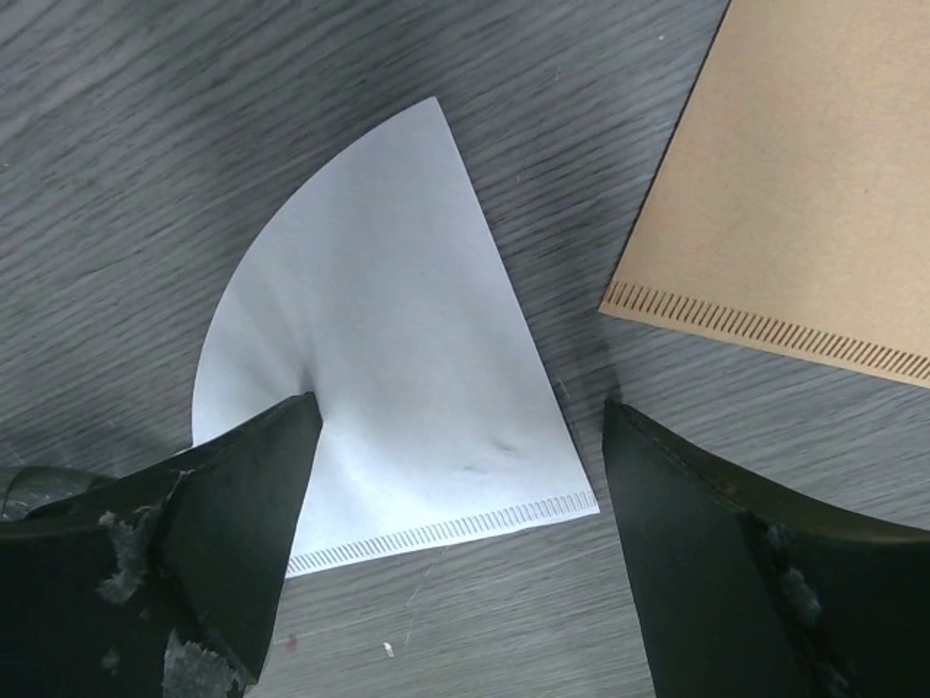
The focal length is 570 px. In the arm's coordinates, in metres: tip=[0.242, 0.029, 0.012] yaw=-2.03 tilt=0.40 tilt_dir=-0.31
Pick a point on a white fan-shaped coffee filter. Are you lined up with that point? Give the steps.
White fan-shaped coffee filter: at (385, 351)
Going straight down, the gripper lands at: (457, 413)
Gap right in the picture ≈ -0.018 m
Gap up in the picture ≈ 0.018 m
Picture right, in the arm's axes = (cos(yaw), sin(yaw)) = (cos(-2.03), sin(-2.03)) = (-0.443, -0.896)
Picture up, in the arm's axes = (-sin(yaw), cos(yaw)) = (0.896, -0.443)
Move = gap right · picture right + gap up · picture up = -0.018 · (-0.443, -0.896) + 0.018 · (0.896, -0.443) = (0.024, 0.008) m
Target = tip + move = (0.242, 0.029) + (0.024, 0.008) = (0.266, 0.037) m
Length of the move = √(0.024² + 0.008²) = 0.025 m
Lined up (within 0.02 m)? 0.025 ≥ 0.02, so no
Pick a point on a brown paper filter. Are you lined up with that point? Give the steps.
Brown paper filter: at (799, 191)
Going straight down, the gripper lands at: (457, 413)
Gap right in the picture ≈ 0.074 m
Gap up in the picture ≈ 0.059 m
Picture right, in the arm's axes = (cos(yaw), sin(yaw)) = (cos(-2.03), sin(-2.03)) = (-0.443, -0.896)
Picture up, in the arm's axes = (-sin(yaw), cos(yaw)) = (0.896, -0.443)
Move = gap right · picture right + gap up · picture up = 0.074 · (-0.443, -0.896) + 0.059 · (0.896, -0.443) = (0.020, -0.092) m
Target = tip + move = (0.242, 0.029) + (0.020, -0.092) = (0.262, -0.063) m
Length of the move = √(0.020² + (-0.092)²) = 0.094 m
Lined up (within 0.02 m)? 0.094 ≥ 0.02, so no
